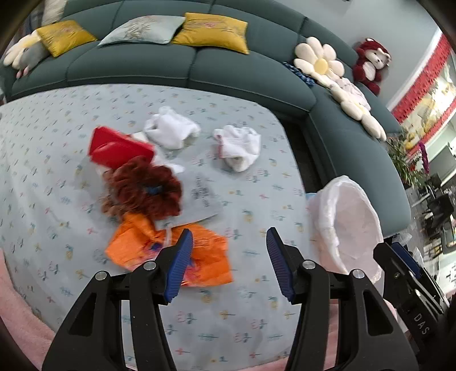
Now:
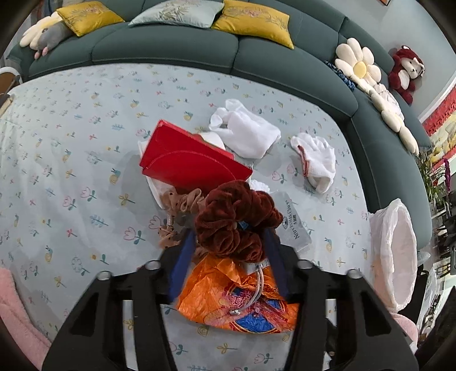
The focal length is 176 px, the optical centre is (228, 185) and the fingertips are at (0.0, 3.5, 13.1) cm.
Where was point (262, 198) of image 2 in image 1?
[157, 167]
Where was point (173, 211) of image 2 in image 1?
[108, 184]
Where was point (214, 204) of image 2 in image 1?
[121, 171]
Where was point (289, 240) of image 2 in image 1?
[199, 208]
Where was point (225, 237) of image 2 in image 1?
[127, 192]
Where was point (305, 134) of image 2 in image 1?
[229, 126]
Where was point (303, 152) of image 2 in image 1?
[220, 139]
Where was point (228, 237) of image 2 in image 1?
[130, 192]
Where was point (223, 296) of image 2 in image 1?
[142, 249]
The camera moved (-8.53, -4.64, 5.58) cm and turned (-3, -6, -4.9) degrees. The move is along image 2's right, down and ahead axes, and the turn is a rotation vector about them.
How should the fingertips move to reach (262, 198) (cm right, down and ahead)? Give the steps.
In image 1: (157, 167)
Lens distortion: too large to triangulate
Depth ≈ 12.8 cm
Right of the camera = (x - centre x) × depth / focal length = (262 - 228) × 12.8 / 176 = 2.5 cm
Down from the camera = (y - centre y) × depth / focal length = (198 - 185) × 12.8 / 176 = 0.9 cm
Offset = (right, down, depth) - fingertips = (2.5, 0.9, 12.8) - (0.0, 3.5, 13.1) = (2.5, -2.6, -0.3) cm
Would the fingertips close on that exact spot? no
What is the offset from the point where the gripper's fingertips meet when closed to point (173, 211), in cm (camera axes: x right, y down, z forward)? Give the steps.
In image 1: (108, 184)
Lens distortion: large, but it mostly cancels out here
Corrected for the turn = (108, 184) rotated by (3, 6, 4.9) degrees = (134, 166)
Shift in y = 166 - 211 = -45 px
Pixels from centre = 166 - 185 = -19 px
Depth = (focal length × move down - pixels from centre × move ahead) / shift = (176 × (-4.64) - (-19) × 5.58) / (-45) = (-816.64 - (-106.02)) / (-45) = -710.62 / (-45) = 15.8 cm
Right of the camera ≈ -5.1 cm
Down from the camera ≈ 2.4 cm
Offset = (right, down, depth) - fingertips = (-5.1, 2.4, 15.8) - (0.0, 3.5, 13.1) = (-5.1, -1.1, 2.7) cm
Would the fingertips close on that exact spot? no
